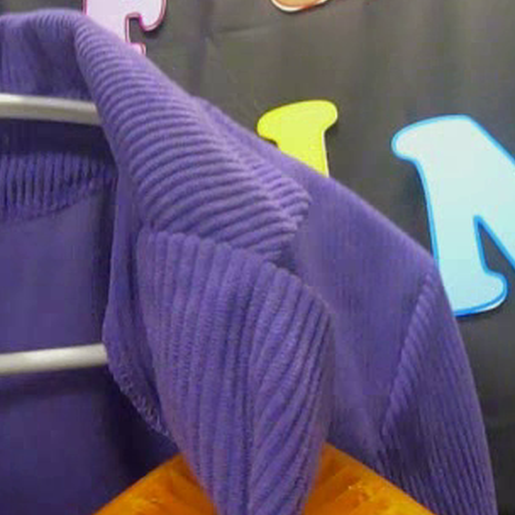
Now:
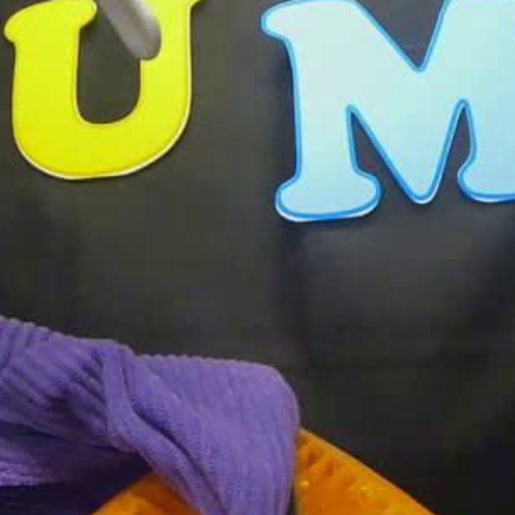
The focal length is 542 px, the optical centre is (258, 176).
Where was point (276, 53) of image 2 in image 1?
[408, 173]
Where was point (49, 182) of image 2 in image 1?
hidden
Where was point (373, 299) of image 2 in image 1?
[508, 377]
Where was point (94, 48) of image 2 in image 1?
hidden
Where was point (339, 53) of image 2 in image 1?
[462, 168]
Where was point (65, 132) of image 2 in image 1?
hidden
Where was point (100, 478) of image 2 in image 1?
out of view
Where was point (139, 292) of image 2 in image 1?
hidden
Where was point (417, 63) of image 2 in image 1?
out of view
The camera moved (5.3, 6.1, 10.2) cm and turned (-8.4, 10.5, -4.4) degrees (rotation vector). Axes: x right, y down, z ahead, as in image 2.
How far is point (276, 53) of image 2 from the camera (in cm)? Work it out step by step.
Match in image 1: (408, 173)
Lens distortion: too large to triangulate
Estimated depth ~ 67.1 cm
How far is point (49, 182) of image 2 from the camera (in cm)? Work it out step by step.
Match in image 1: hidden, so can't triangulate
Estimated depth ~ 69.0 cm
